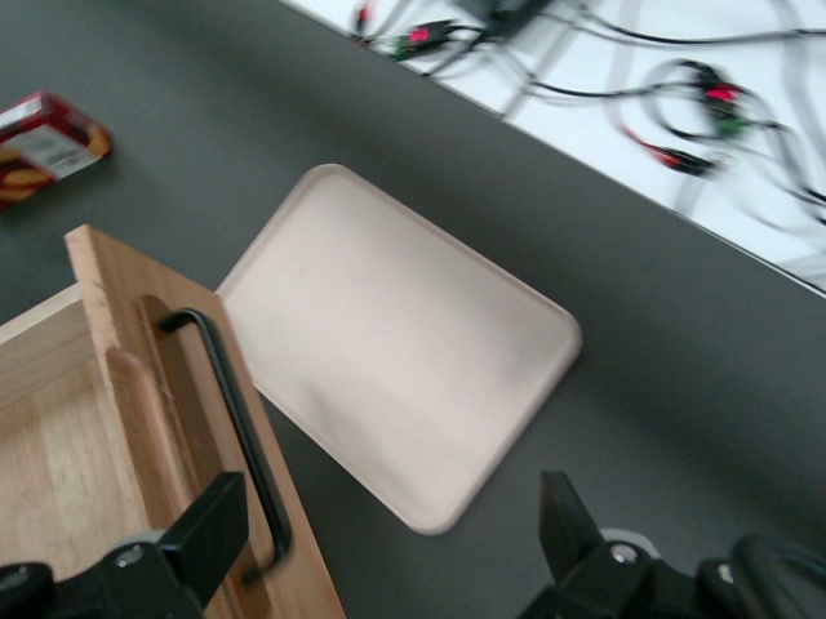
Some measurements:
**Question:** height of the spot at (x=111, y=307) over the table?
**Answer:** 0.336 metres

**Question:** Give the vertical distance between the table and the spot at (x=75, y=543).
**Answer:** 0.238 metres

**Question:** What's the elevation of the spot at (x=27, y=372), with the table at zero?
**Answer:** 0.249 metres

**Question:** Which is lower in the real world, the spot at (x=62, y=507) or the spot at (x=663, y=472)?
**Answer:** The spot at (x=663, y=472)

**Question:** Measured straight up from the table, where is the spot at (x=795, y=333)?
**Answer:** 0.000 metres

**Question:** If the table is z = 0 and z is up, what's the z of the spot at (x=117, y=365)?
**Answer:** 0.341 metres

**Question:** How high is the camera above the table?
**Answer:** 0.529 metres

